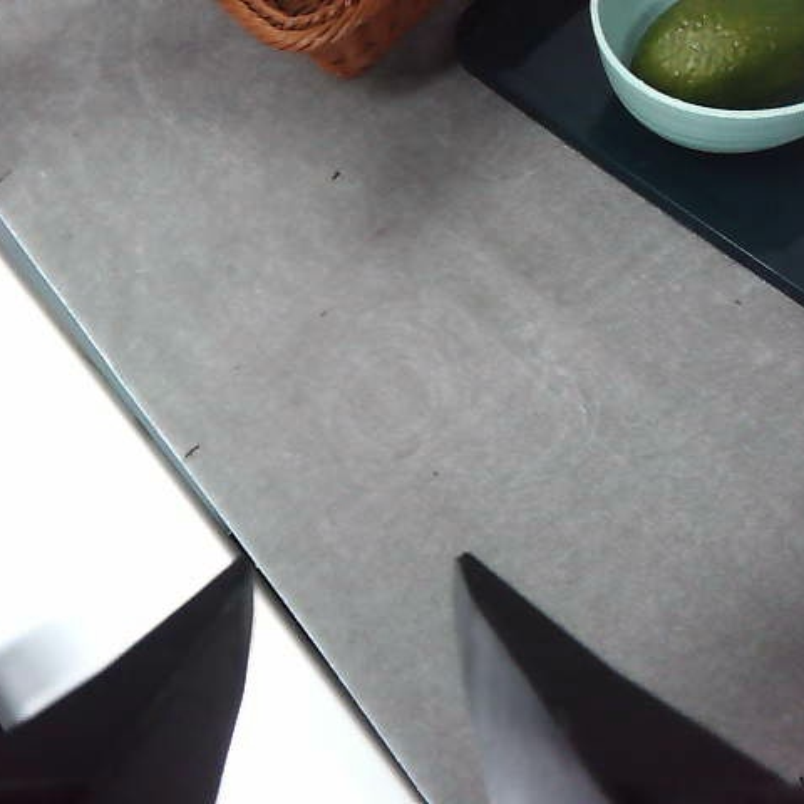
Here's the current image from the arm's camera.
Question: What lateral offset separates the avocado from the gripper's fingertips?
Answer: 144 mm right

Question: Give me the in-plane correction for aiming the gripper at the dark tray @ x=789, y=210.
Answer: 183 mm right; 31 mm up

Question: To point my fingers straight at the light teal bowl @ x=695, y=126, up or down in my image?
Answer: up

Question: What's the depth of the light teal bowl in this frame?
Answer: 292 mm

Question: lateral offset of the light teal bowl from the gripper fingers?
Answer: 132 mm right

